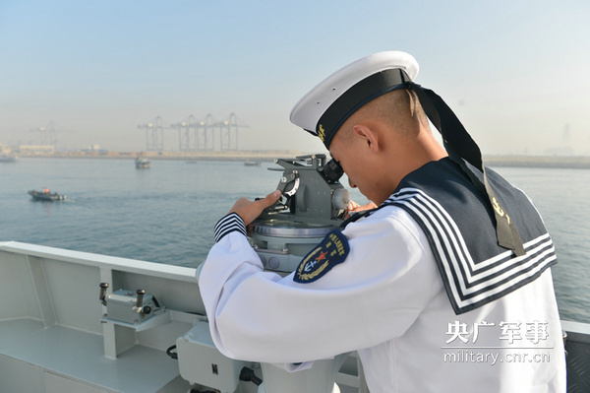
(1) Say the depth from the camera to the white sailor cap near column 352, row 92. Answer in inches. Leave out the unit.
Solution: 42.7
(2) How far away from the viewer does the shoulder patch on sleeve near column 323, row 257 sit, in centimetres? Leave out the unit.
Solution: 93.3
